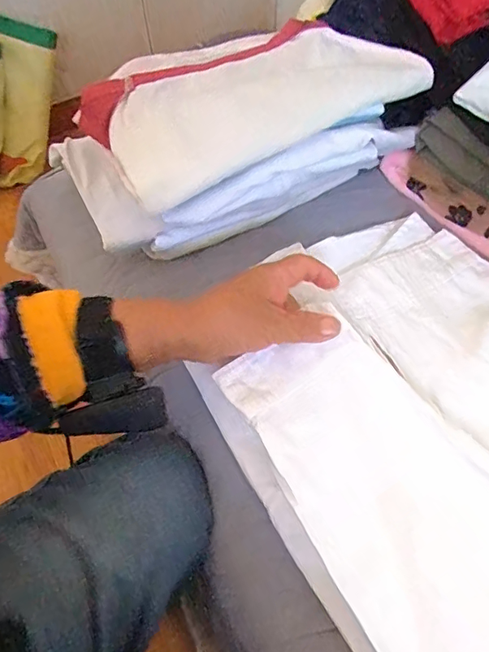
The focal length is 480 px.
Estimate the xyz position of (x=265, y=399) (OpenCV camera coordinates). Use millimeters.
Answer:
(15, 54, 352)

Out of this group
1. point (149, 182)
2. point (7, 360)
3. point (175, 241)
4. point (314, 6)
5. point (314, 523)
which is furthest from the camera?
point (314, 6)

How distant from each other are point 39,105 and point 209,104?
0.851m

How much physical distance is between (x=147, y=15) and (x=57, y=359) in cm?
112.1

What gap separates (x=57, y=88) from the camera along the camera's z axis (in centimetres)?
108.4

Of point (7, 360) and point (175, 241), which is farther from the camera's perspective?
point (175, 241)

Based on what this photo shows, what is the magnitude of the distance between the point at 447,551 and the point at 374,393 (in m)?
0.111

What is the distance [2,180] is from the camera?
1133 millimetres

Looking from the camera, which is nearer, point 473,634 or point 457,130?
point 473,634

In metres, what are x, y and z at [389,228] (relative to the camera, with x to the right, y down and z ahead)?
(0.140, -0.094, 0.466)

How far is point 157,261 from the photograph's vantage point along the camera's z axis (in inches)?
19.10

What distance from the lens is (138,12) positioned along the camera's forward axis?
1110 mm

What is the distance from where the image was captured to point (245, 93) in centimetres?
40.8

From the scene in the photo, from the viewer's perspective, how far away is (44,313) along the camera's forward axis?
29.6 centimetres

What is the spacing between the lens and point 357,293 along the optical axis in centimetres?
42.0

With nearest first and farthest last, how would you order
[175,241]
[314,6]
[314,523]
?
[314,523] → [175,241] → [314,6]

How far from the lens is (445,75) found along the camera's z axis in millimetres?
444

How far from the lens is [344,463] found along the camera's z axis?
0.338m

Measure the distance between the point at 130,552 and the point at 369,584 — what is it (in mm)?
158

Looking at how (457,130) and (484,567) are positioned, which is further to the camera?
(457,130)

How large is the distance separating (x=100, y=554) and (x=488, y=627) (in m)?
0.246

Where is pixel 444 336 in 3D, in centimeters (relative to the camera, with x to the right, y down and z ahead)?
(16.4, 0.8, 39.4)

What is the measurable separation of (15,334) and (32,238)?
436 millimetres
